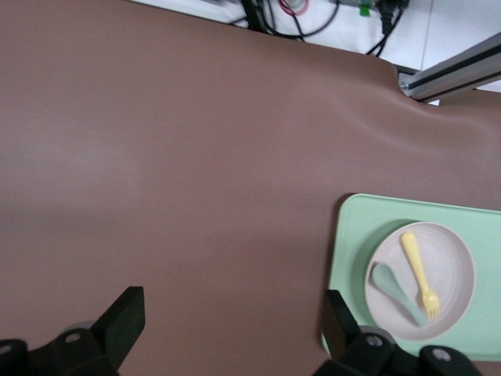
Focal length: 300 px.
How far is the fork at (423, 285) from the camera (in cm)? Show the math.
True size ≈ 15.4 cm
Edge pixels: (406, 232), (435, 318)
Size in the image = √((435 − 406)² + (318 − 232)²) = 91 px
Distance from the camera = focal length × true size / size in the image = 300 × 15.4 / 91 = 50.8 cm
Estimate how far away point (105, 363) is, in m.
0.088
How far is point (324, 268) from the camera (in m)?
0.478
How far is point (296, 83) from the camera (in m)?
0.457
